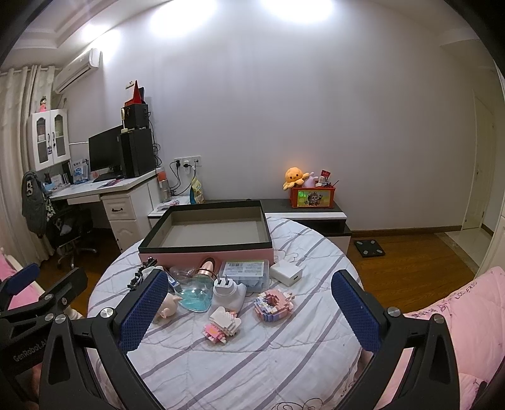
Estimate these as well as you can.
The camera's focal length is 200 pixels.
spatial distance the orange toy box near [313, 196] to the striped white cloth near [253, 362]: 1314mm
the orange toy box/the striped white cloth farther from lens: the orange toy box
the white charger physical width: 56mm
line length the white charger near [287, 271] to the pig doll near [169, 304]: 213mm
depth order the pig doll vs the white charger - farther: the white charger
